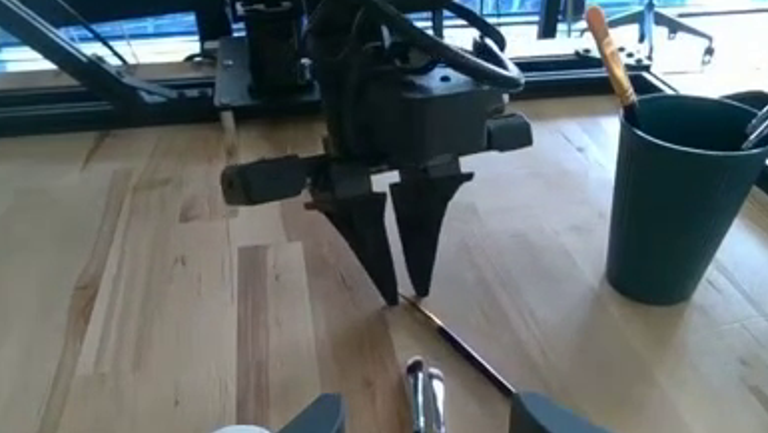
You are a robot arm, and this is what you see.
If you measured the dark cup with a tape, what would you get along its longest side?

12.2 centimetres

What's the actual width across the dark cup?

7.0 centimetres

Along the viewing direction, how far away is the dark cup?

33.0 centimetres

